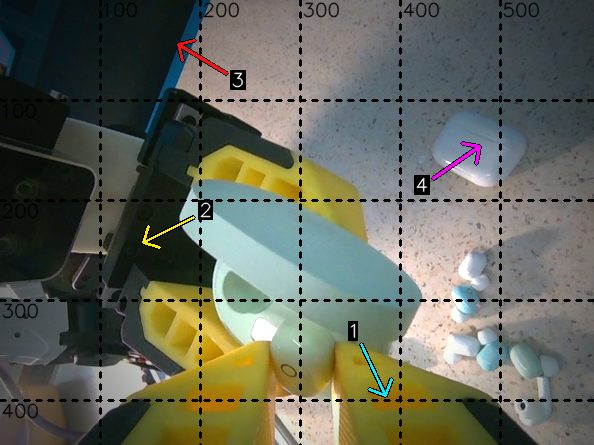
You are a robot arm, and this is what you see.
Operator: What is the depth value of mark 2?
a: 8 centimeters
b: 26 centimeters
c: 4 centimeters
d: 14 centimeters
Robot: d
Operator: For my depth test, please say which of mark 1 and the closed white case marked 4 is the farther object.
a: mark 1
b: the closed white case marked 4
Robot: b
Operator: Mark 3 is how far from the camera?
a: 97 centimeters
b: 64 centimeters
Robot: b
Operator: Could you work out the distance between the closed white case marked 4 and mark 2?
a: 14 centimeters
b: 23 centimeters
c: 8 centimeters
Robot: b
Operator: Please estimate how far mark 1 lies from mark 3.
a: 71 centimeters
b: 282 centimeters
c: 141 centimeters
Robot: a
